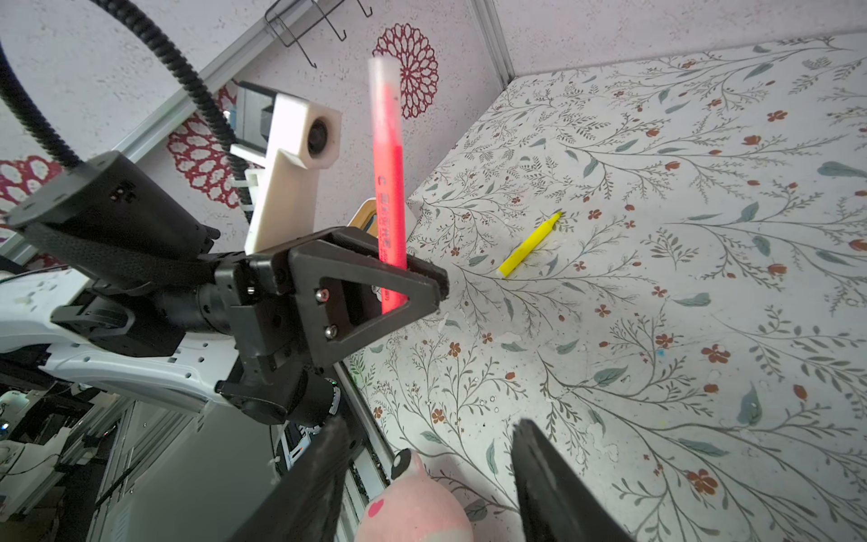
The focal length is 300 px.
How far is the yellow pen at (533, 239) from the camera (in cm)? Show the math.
Actual span ≈ 11.8 cm
Edges: (501, 274), (560, 212)
Apparent span = √((560 − 501)² + (274 − 212)²) = 86 px
Distance = focal length × actual span / apparent span = 300 × 11.8 / 86 = 41.2 cm
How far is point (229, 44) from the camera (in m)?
0.492
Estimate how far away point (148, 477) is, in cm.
60.2
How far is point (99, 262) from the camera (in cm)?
15.6
